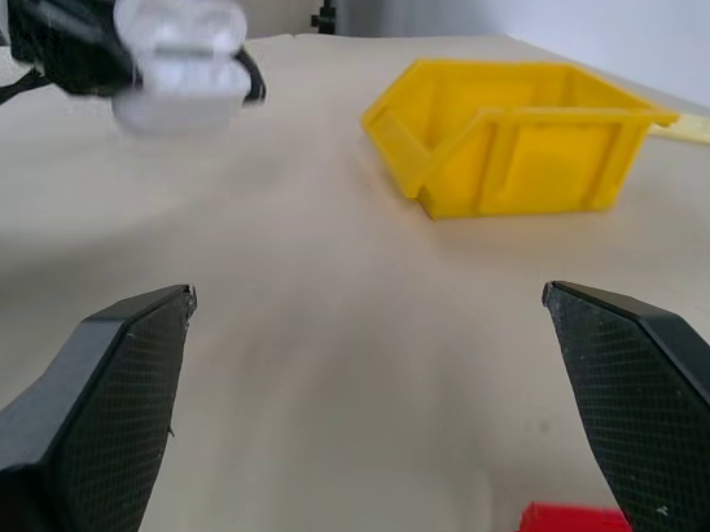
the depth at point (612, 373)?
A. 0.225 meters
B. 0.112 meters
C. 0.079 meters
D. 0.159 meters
C. 0.079 meters

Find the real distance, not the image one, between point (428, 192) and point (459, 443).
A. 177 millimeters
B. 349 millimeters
A. 177 millimeters

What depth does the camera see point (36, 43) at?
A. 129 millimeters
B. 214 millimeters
B. 214 millimeters

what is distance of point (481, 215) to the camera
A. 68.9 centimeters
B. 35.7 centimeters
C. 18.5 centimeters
B. 35.7 centimeters

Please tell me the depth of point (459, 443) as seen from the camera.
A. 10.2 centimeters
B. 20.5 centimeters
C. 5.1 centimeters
B. 20.5 centimeters

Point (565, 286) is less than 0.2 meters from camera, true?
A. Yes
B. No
A. Yes

